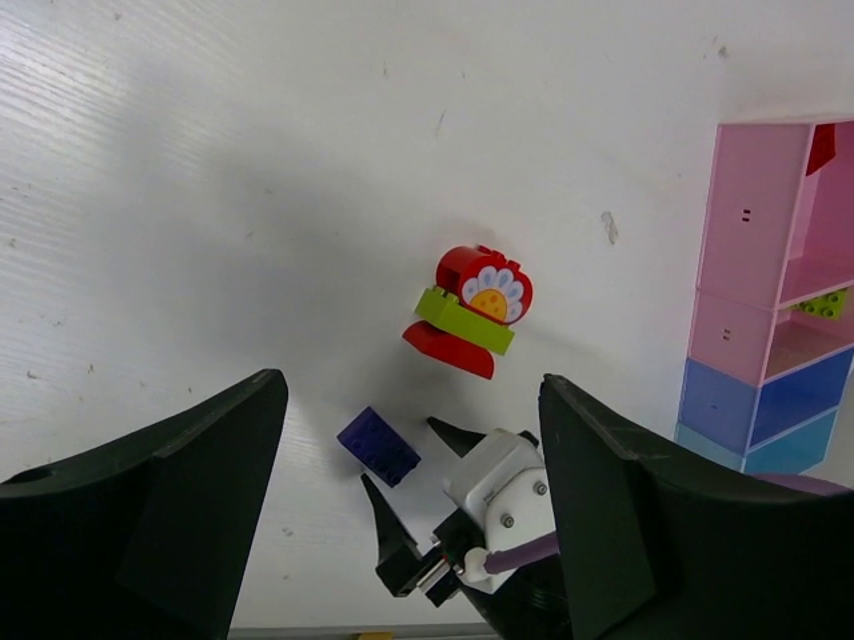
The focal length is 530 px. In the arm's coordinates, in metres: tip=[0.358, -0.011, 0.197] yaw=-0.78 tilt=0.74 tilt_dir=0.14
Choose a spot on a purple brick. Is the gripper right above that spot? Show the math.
Purple brick: at (368, 439)
Where the gripper would land: (264, 265)
Gap right in the picture ≈ 0.059 m
Gap up in the picture ≈ -0.128 m
Picture right, in the arm's axes = (cos(yaw), sin(yaw)) = (cos(-0.78), sin(-0.78)) = (0.711, -0.703)
Picture up, in the arm's axes = (-sin(yaw), cos(yaw)) = (0.703, 0.711)
Move = gap right × picture right + gap up × picture up = 0.059 × (0.711, -0.703) + (-0.128) × (0.703, 0.711) = (-0.048, -0.132) m
New position = tip + move = (0.358, -0.011) + (-0.048, -0.132) = (0.310, -0.143) m
Length of the move = √((-0.048)² + (-0.132)²) = 0.140 m
Lined up (within 0.02 m)? 0.140 ≥ 0.02, so no
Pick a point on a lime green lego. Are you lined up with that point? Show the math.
Lime green lego: at (441, 307)
Where the gripper would land: (264, 265)
Gap right in the picture ≈ 0.102 m
Gap up in the picture ≈ -0.032 m
Picture right, in the arm's axes = (cos(yaw), sin(yaw)) = (cos(-0.78), sin(-0.78)) = (0.711, -0.703)
Picture up, in the arm's axes = (-sin(yaw), cos(yaw)) = (0.703, 0.711)
Move = gap right × picture right + gap up × picture up = 0.102 × (0.711, -0.703) + (-0.032) × (0.703, 0.711) = (0.050, -0.094) m
New position = tip + move = (0.358, -0.011) + (0.050, -0.094) = (0.408, -0.105) m
Length of the move = √(0.050² + (-0.094)²) = 0.106 m
Lined up (within 0.02 m)? 0.106 ≥ 0.02, so no
